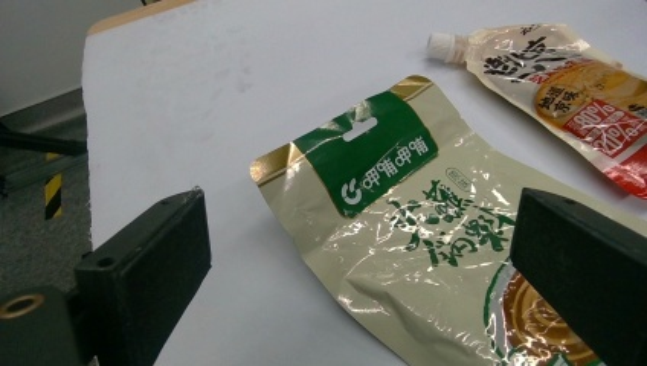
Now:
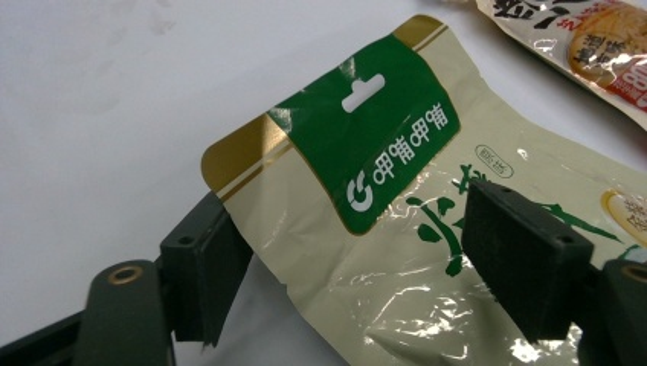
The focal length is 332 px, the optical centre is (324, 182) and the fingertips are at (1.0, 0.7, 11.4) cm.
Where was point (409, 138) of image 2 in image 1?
[394, 159]
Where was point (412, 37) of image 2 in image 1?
[404, 91]
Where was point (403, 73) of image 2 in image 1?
[393, 116]
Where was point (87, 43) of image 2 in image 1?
[198, 99]
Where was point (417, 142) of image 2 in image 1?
[400, 163]
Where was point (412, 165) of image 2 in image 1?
[395, 178]
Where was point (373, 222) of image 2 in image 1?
[359, 212]
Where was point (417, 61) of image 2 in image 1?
[405, 108]
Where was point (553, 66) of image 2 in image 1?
[522, 110]
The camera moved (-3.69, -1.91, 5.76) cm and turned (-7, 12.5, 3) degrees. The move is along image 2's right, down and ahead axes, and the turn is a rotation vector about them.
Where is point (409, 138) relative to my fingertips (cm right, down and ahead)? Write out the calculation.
In image 1: (394, 159)
Lens distortion: small
Corrected for the turn = (394, 159) rotated by (7, -12.5, -3) degrees = (319, 117)
Parallax in x = 319 - 409 = -90 px
Pixels from centre = 319 - 324 = -5 px
Depth = (focal length × move right - pixels from centre × move ahead) / parallax = (332 × (-3.69) - (-5) × 5.76) / (-90) = (-1225.08 - (-28.8)) / (-90) = -1196.28 / (-90) = 13.3 cm
Right of the camera = (x - centre x) × depth / focal length = (409 - 324) × 13.3 / 332 = 3.4 cm
Down from the camera = (y - centre y) × depth / focal length = (138 - 182) × 13.3 / 332 = -1.8 cm
Offset = (right, down, depth) - fingertips = (3.4, -1.8, 13.3) - (1.0, 0.7, 11.4) = (2.4, -2.5, 1.9) cm
Between the fingers? no
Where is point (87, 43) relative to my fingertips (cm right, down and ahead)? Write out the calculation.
In image 1: (198, 99)
Lens distortion: small
Corrected for the turn = (198, 99) rotated by (7, -12.5, -3) degrees = (92, 51)
Parallax in y = 51 - 43 = 8 px, too small to triangulate
Estimated depth ≈ 16.6 cm
Right of the camera ≈ -12.0 cm
Down from the camera ≈ -7.1 cm
Offset = (right, down, depth) - fingertips = (-12.0, -7.1, 16.6) - (1.0, 0.7, 11.4) = (-13.0, -7.8, 5.2) cm
Between the fingers? no
